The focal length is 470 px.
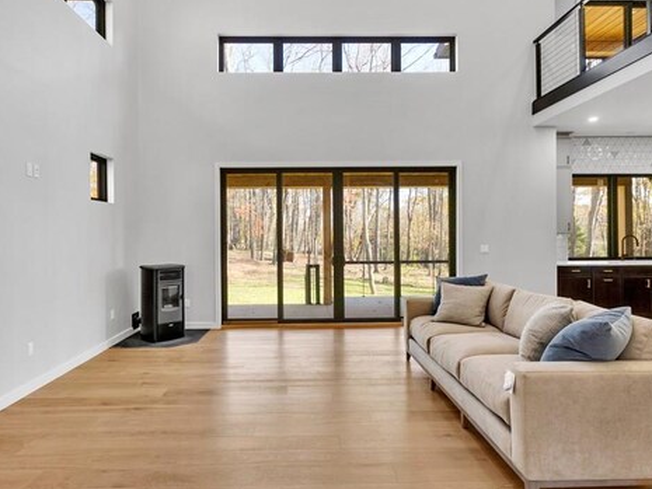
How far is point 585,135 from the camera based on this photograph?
302 inches

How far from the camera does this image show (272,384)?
4.25 m

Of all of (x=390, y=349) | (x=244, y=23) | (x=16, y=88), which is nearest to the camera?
(x=16, y=88)

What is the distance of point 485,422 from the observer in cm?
278

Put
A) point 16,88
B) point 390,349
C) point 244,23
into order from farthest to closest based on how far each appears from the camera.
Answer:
point 244,23
point 390,349
point 16,88

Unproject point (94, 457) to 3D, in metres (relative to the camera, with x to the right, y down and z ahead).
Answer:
(-1.41, 1.29, 2.85)

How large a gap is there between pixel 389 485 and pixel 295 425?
960 mm

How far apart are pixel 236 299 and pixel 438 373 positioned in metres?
3.95

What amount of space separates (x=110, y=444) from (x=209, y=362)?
2.00 m

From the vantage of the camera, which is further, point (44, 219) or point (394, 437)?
point (44, 219)

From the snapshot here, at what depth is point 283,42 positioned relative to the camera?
6921 mm

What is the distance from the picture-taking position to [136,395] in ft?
13.0

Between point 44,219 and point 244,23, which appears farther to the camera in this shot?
point 244,23

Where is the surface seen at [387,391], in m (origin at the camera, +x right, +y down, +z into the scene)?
(0.52, 1.24, 4.04)

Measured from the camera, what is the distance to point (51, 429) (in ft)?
10.7

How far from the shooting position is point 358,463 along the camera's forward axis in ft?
9.15

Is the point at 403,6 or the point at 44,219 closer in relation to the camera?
the point at 44,219

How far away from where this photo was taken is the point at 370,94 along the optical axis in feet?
22.7

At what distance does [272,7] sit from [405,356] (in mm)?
5207

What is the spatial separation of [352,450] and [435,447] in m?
0.52

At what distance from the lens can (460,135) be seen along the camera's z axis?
6.98 meters

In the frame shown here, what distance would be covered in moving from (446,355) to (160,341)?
386 centimetres

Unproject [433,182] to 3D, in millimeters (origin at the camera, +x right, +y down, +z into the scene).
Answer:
(1604, -923, 7072)
